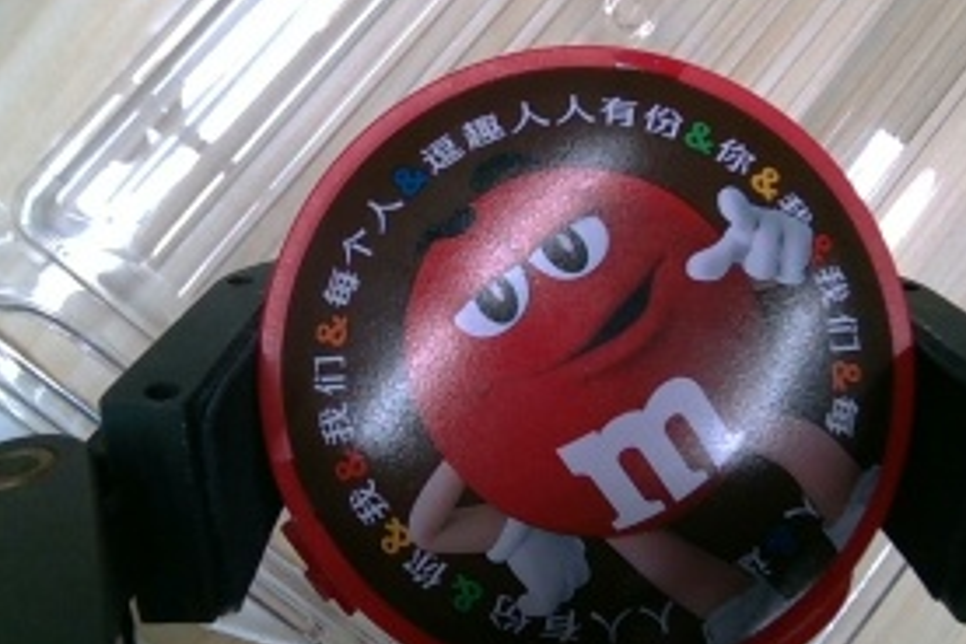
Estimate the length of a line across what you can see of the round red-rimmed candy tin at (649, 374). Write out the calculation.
Physical size ~ 6.5 cm
Opposite edges: (264, 374), (908, 374)
Apparent size = 908 - 264 = 644 px
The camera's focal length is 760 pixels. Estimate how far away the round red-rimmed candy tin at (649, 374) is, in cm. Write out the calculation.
Depth = focal length * physical size / apparent size = 760 * 6.5 / 644 = 7.7 cm
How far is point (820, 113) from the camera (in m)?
0.188
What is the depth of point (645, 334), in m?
0.074
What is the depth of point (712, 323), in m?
0.074
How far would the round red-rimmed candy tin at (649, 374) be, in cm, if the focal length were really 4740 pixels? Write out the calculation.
Depth = focal length * physical size / apparent size = 4740 * 6.5 / 644 = 47.8 cm
